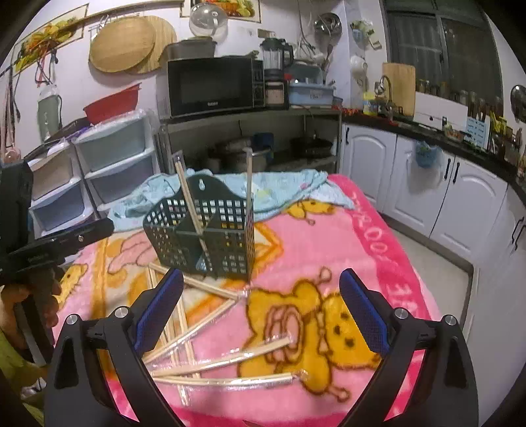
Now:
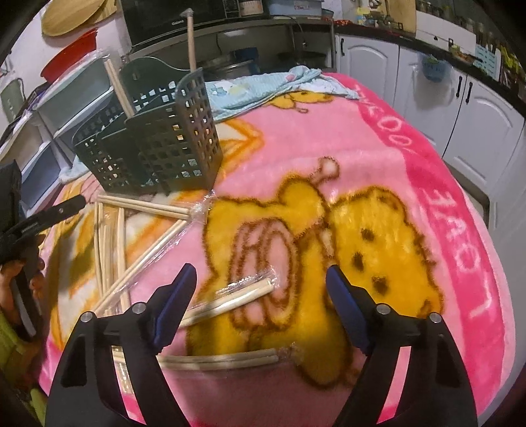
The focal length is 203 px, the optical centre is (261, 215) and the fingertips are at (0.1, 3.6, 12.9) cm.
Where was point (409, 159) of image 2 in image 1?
[380, 265]
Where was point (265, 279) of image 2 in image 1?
[285, 337]
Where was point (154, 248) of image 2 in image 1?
[212, 316]
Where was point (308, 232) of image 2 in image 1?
[310, 313]
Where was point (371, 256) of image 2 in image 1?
[345, 327]
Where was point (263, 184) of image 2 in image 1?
[284, 282]
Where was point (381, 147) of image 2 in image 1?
[363, 256]
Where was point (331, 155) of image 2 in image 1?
[327, 266]
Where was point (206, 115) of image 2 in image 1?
[252, 232]
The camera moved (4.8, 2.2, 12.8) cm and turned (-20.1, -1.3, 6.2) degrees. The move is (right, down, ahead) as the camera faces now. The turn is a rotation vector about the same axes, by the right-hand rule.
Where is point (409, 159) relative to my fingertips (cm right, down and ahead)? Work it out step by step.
Same point in image 1: (380, 265)
Lens distortion: too large to triangulate
Estimated depth ≈ 18.9 cm
Right of the camera ≈ 18.0 cm
Down from the camera ≈ -6.9 cm
Offset = (right, down, depth) - fingertips = (18.0, -6.9, 18.9) - (0.1, 3.6, 12.9) = (17.9, -10.5, 6.0) cm
Between the fingers? no
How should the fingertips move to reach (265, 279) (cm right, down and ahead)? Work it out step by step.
Same point in image 1: (285, 337)
Lens distortion: too large to triangulate
Estimated depth ≈ 14.6 cm
Right of the camera ≈ 0.4 cm
Down from the camera ≈ 4.8 cm
Offset = (right, down, depth) - fingertips = (0.4, 4.8, 14.6) - (0.1, 3.6, 12.9) = (0.3, 1.2, 1.7) cm
Between the fingers? maybe
